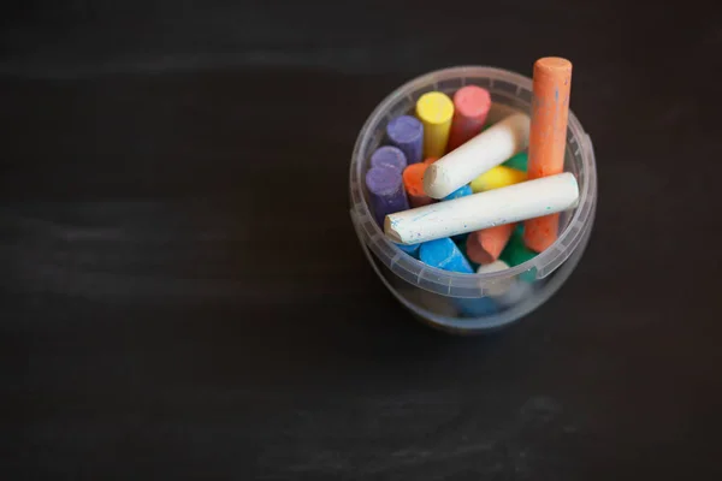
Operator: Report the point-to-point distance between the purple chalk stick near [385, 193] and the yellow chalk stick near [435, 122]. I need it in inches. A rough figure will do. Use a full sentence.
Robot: A straight line from the purple chalk stick near [385, 193] to the yellow chalk stick near [435, 122] would be 2 inches long.
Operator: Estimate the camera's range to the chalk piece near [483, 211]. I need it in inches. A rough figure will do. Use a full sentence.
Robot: Seen from the camera, the chalk piece near [483, 211] lies at a depth of 22 inches.
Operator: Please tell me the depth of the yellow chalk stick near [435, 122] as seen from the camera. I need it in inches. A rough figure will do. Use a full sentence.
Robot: The estimated depth of the yellow chalk stick near [435, 122] from the camera is 24 inches.
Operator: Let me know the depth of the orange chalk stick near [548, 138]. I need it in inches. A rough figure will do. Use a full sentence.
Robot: The orange chalk stick near [548, 138] sits 23 inches from the camera.
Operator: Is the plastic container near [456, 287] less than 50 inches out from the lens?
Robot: Yes.
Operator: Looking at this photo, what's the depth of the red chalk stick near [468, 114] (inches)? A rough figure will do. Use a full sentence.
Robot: From where the picture was taken, the red chalk stick near [468, 114] is about 24 inches away.
